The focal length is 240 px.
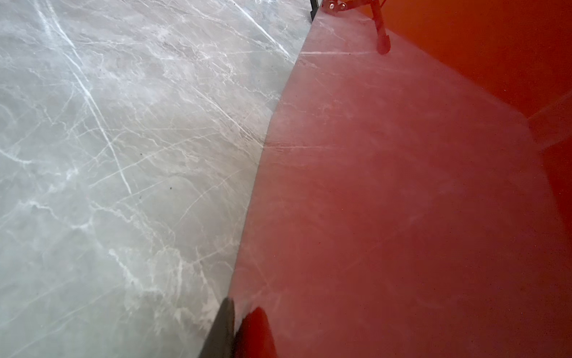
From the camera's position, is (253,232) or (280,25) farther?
(280,25)

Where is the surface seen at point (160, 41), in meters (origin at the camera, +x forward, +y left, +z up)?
(0.232, 0.129, 0.132)

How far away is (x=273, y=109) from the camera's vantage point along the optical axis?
0.238 m

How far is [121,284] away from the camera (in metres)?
0.130

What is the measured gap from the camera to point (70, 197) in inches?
5.50

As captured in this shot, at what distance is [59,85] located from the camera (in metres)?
0.172

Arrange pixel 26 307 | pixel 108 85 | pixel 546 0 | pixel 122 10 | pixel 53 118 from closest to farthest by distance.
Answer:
pixel 26 307 < pixel 53 118 < pixel 108 85 < pixel 122 10 < pixel 546 0

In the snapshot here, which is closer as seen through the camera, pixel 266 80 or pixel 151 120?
pixel 151 120

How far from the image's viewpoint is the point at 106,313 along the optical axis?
0.122 m

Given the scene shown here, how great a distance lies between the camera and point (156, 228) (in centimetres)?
15.0

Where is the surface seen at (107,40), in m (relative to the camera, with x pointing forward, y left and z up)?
(0.209, 0.170, 0.123)

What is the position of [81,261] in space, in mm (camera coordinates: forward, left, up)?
(127, 117, -44)

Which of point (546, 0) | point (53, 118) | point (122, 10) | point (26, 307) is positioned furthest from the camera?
point (546, 0)

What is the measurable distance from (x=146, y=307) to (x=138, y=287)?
12 mm

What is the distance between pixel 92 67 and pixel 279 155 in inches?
6.99

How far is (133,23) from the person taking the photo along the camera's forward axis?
23.1cm

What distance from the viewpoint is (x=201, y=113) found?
0.674 ft

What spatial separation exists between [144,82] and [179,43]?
66 mm

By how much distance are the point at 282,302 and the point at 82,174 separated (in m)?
0.154

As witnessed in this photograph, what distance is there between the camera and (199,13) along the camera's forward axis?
0.900 feet

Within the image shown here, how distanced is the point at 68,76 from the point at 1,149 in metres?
0.074

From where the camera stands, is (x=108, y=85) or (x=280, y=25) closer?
(x=108, y=85)

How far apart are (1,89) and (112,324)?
0.182 metres
